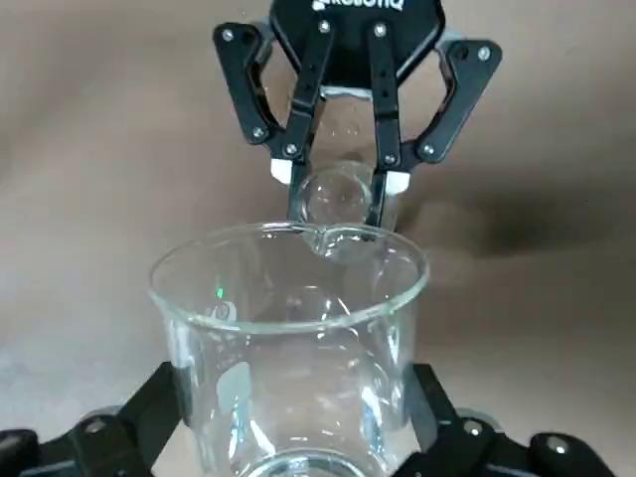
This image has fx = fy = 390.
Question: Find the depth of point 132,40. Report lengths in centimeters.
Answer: 35.9 cm

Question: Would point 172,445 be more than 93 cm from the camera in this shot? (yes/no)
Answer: No

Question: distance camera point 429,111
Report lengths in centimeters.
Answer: 35.3 cm

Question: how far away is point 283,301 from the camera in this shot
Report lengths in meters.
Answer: 0.219 m

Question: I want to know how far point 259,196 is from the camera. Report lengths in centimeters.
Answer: 36.1 cm

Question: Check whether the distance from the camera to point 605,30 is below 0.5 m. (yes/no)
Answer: Yes

